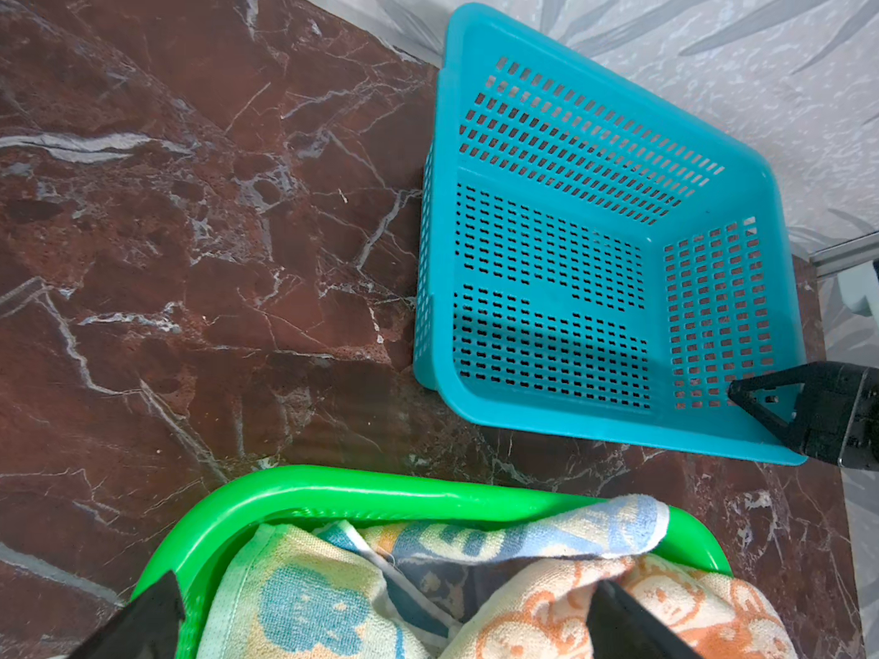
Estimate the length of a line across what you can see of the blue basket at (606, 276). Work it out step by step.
Actual size ≈ 25.5 cm
Edges: (598, 439), (643, 90)
Size in the image = sqrt((643 - 598)^2 + (439 - 90)^2) = 352 px
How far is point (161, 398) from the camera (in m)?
0.264
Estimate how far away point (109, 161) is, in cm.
27.5
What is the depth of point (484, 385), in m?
0.349
